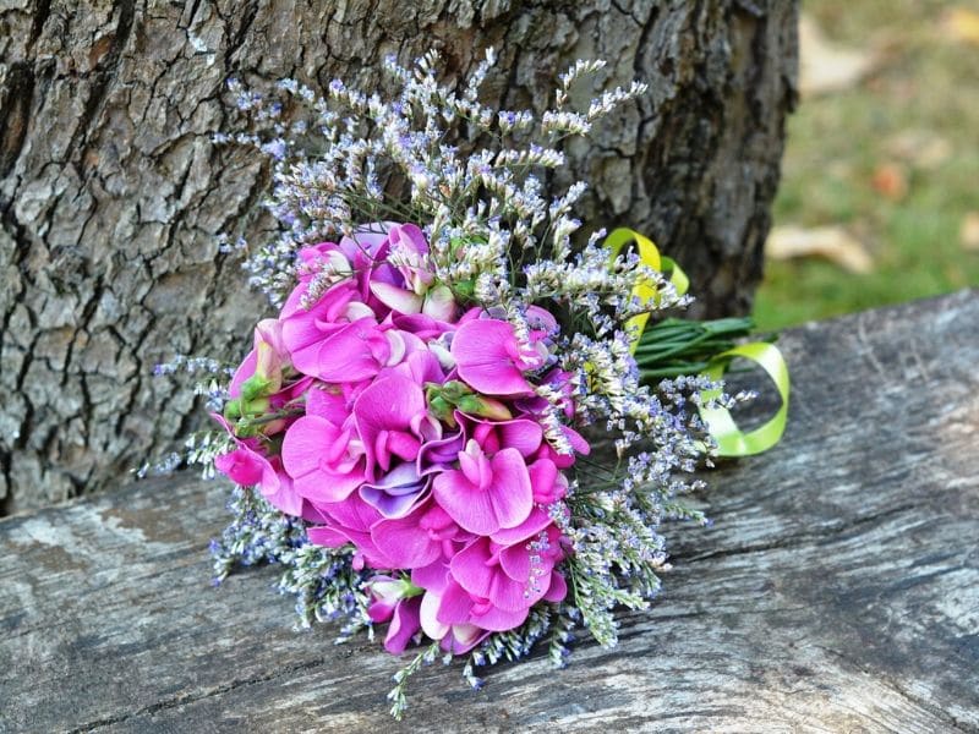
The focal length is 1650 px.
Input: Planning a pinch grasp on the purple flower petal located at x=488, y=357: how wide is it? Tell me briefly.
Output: About 3.1 cm.
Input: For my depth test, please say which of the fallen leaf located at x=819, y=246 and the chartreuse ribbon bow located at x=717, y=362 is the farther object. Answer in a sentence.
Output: The fallen leaf is deeper.
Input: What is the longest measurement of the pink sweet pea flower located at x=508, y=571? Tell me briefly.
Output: 3.9 cm or so.
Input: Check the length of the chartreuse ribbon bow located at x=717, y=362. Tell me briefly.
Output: Best guess, 11.7 cm.
